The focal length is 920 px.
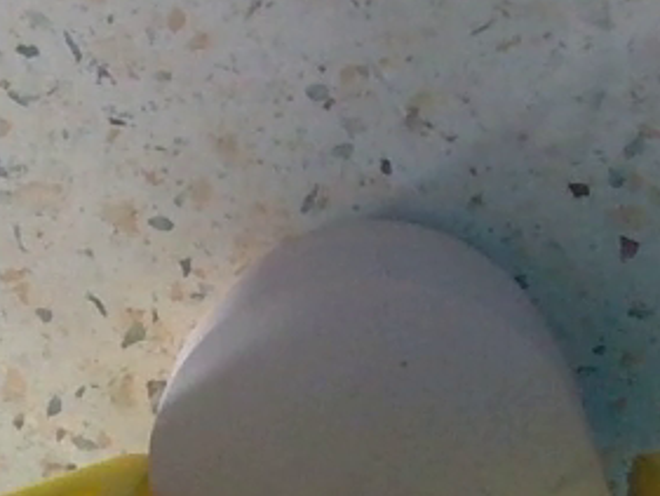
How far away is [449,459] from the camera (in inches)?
3.29

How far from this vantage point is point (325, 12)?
0.094 metres

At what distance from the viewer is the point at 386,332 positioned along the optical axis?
84 millimetres

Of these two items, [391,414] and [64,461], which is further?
[64,461]

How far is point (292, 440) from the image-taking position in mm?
85

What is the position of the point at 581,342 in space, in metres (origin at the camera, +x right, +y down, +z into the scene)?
(0.028, 0.010, 0.103)

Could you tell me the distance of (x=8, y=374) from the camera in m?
0.110

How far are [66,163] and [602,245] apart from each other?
0.059 meters

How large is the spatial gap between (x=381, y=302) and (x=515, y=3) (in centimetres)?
3.4

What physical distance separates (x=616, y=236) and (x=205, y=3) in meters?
0.050

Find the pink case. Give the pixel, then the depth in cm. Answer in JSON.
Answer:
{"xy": [381, 454], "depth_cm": 8.4}

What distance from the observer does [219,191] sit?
10.1 centimetres

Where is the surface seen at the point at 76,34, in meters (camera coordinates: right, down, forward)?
(-0.027, -0.023, 0.097)

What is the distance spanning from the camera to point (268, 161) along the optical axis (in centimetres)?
10.0

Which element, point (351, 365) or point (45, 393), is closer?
point (351, 365)

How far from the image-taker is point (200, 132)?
99 mm
